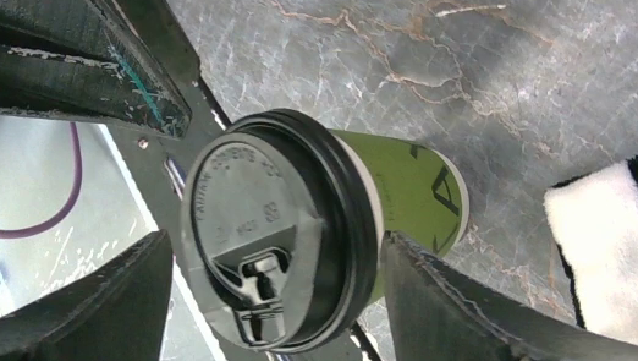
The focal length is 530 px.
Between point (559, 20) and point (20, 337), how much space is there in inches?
9.12

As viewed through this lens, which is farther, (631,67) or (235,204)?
(631,67)

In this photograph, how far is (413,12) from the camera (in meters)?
0.271

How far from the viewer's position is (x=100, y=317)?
0.088 m

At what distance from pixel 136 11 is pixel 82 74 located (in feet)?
0.143

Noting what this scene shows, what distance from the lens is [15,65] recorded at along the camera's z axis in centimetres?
17.1

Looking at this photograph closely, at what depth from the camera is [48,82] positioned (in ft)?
0.583

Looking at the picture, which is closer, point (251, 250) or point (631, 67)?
point (251, 250)

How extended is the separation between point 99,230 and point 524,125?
39.8 cm

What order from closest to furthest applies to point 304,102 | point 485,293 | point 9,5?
point 485,293 → point 9,5 → point 304,102

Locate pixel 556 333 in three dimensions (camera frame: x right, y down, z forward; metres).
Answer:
(0.035, 0.022, 0.080)

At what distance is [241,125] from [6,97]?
0.265 feet

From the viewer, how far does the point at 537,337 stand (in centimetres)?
7.7

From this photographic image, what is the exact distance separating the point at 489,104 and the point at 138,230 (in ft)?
1.034

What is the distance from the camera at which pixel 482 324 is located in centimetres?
8.3

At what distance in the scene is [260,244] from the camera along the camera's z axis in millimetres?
174

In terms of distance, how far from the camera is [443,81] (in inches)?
10.43

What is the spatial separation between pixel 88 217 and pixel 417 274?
45.9 centimetres

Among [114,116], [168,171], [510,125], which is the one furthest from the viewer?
[168,171]

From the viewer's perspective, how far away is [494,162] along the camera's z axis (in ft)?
0.827

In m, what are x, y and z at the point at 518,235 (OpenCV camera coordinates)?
(0.091, 0.025, 0.248)

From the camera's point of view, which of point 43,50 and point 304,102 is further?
point 304,102

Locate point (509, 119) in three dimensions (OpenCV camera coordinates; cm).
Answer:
(8.6, -2.8, 24.6)
